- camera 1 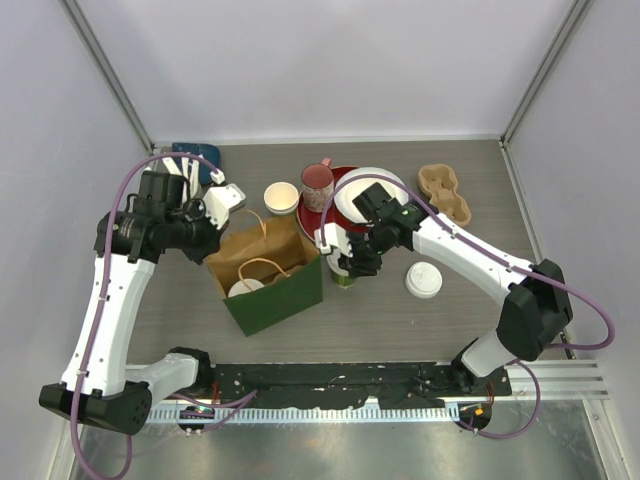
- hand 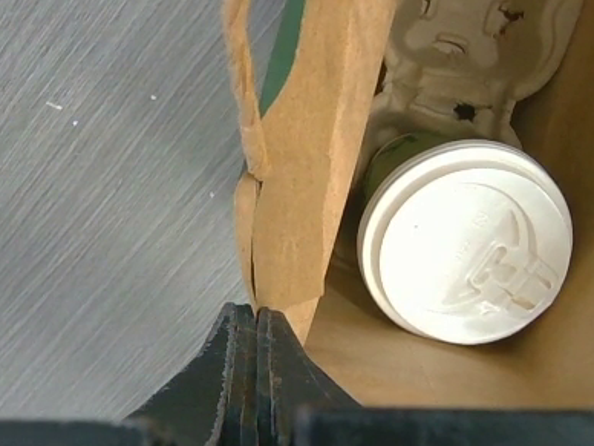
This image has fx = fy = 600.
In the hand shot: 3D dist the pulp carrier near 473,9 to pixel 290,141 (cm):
20.1
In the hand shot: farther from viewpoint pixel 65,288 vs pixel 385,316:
pixel 65,288
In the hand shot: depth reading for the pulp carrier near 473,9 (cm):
31.7
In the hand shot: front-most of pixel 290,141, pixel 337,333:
pixel 290,141
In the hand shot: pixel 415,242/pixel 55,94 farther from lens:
pixel 55,94
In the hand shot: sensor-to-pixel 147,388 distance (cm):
42.5
